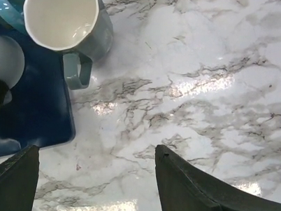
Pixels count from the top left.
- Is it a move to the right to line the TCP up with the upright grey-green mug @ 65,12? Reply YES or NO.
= NO
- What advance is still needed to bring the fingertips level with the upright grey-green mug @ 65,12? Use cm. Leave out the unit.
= 20.4
